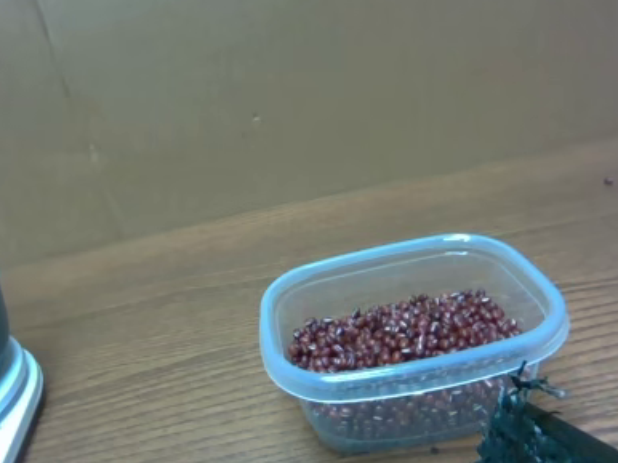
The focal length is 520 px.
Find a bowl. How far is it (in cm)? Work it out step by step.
Position in the image: (421, 401)
Endpoints: (269, 374), (564, 309)
Size in pixels = √((564 − 269)² + (374 − 309)²) = 302 px
Physical size ≈ 15.1 cm
Depth = focal length × physical size / size in pixels = 520 × 15.1 / 302 = 26.0 cm
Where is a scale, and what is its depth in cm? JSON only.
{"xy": [12, 393], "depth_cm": 36.8}
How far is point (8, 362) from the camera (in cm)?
38.2
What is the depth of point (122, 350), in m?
0.441
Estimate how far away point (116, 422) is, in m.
0.365
